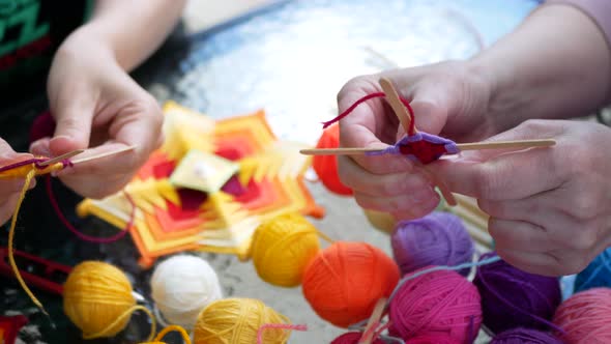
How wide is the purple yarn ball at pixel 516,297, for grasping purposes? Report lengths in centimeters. 6
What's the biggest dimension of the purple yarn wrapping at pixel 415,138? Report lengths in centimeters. 5
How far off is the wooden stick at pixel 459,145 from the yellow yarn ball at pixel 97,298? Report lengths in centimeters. 26
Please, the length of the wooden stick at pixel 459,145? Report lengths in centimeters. 14
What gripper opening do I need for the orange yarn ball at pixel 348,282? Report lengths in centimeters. 6
